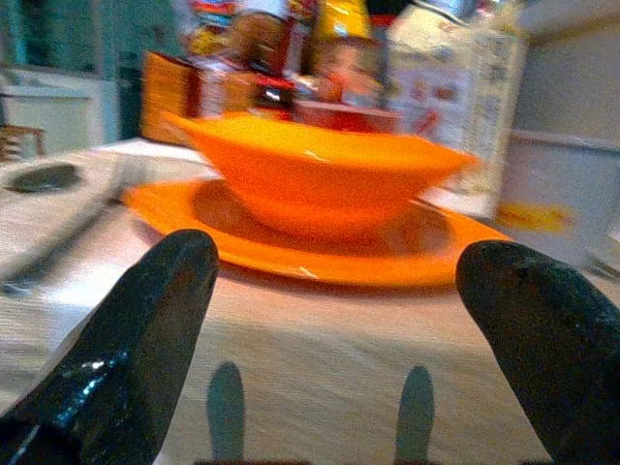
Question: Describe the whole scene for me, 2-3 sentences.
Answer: A wrist camera looks across a light tabletop at an orange bowl resting on a matching plate, with a dark gripper finger on each side. A blurry pale object with a dark oval patch is on the left. Behind the bowl is a clutter of colourful items and boxes, in what looks like an indoor room.

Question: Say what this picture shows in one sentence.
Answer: An orange bowl sits on an orange plate on a table, with two dark gripper fingers in the foreground.

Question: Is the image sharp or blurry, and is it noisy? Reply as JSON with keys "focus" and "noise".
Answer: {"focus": "blurry", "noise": "visible grain"}

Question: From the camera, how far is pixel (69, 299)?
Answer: Approximately 15.6cm

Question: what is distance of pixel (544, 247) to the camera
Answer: Approximately 25.0cm

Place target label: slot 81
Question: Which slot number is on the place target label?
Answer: Slot 81

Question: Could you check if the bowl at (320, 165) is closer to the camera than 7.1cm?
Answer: No

